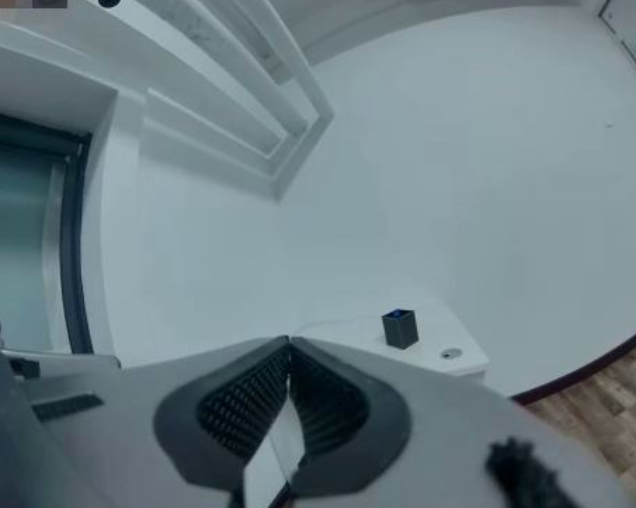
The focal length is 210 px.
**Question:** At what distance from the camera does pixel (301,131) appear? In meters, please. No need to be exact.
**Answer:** 1.24 meters

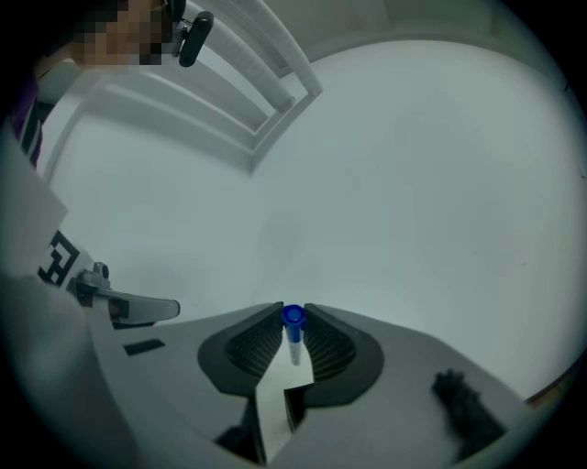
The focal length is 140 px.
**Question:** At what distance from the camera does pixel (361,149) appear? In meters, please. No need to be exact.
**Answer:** 0.47 meters

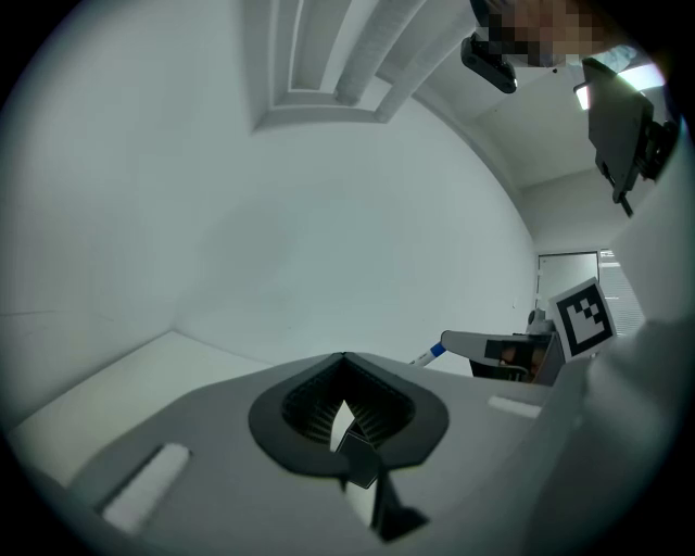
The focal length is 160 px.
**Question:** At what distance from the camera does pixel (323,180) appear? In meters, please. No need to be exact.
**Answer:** 0.57 meters

